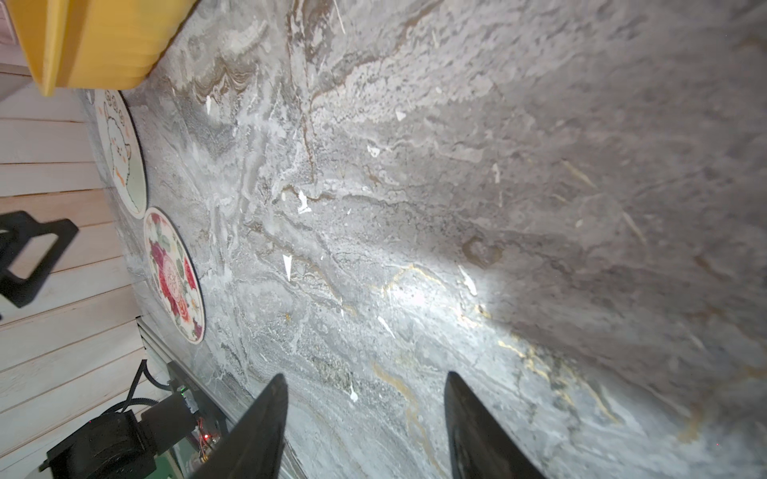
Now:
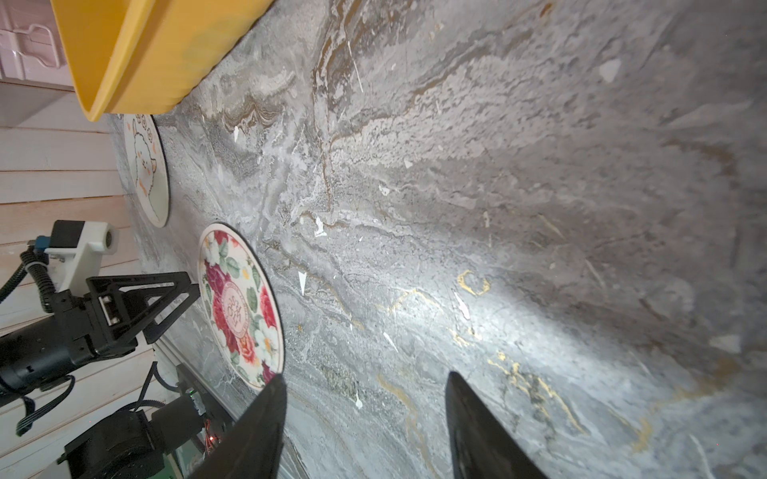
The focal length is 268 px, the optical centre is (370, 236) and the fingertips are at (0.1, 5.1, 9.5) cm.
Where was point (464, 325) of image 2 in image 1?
[470, 303]
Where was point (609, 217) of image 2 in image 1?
[655, 154]
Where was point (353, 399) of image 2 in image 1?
[348, 392]
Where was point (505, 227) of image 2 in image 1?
[519, 181]
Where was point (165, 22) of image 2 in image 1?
out of view
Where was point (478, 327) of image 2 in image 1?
[487, 304]
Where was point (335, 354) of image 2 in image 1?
[326, 343]
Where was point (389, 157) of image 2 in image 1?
[378, 110]
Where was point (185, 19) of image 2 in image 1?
out of view
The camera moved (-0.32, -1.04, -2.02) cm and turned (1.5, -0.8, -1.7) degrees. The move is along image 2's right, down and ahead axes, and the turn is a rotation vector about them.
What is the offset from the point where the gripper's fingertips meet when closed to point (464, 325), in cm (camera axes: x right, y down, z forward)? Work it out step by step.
In image 1: (470, 303)
Lens distortion: small, but non-square pixels can throw off triangulation
Depth ≈ 13.4 cm
Right of the camera ≈ 4.7 cm
Down from the camera ≈ 4.1 cm
From the fingertips = (right, down, depth) - fingertips = (4.7, 4.1, 13.4) - (0.1, 5.1, 9.5) = (4.6, -1.0, 3.9) cm
Between the fingers? no
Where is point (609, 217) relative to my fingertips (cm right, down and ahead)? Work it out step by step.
In image 1: (655, 154)
Lens distortion: small
Corrected for the turn = (655, 154) rotated by (-1.5, 0.8, 1.7) degrees = (663, 169)
Disparity in x = 663 - 609 = 54 px
Pixels from centre = 663 - 370 = 293 px
Depth = (focal length * move right - pixels from centre * move ahead) / disparity = (268 * (-0.32) - 293 * (-2.02)) / 54 = (-85.76 - (-591.86)) / 54 = 506.1 / 54 = 9.4 cm
Right of the camera = (x - centre x) * depth / focal length = (609 - 370) * 9.4 / 268 = 8.4 cm
Down from the camera = (y - centre y) * depth / focal length = (217 - 236) * 9.4 / 268 = -0.7 cm
From the fingertips = (right, down, depth) - fingertips = (8.4, -0.7, 9.4) - (0.1, 5.1, 9.5) = (8.3, -5.8, -0.1) cm
Between the fingers? no
